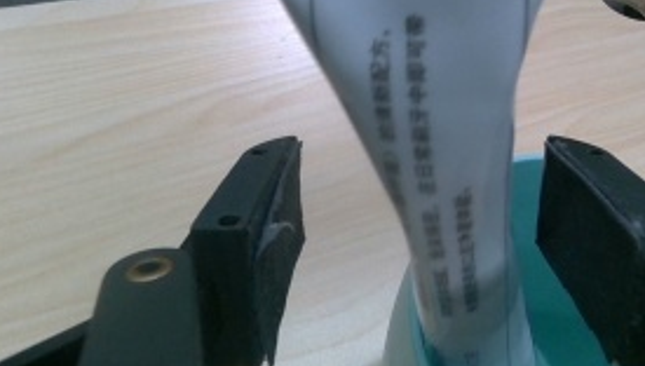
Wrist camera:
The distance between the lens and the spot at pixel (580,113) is 28.0 centimetres.
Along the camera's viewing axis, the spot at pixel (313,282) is 21.7 centimetres out.
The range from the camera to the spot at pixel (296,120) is 26.4 centimetres.
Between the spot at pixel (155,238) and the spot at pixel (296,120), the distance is 8.9 centimetres.
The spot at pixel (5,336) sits 19.9 centimetres from the camera.
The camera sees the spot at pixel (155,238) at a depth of 22.4 centimetres.
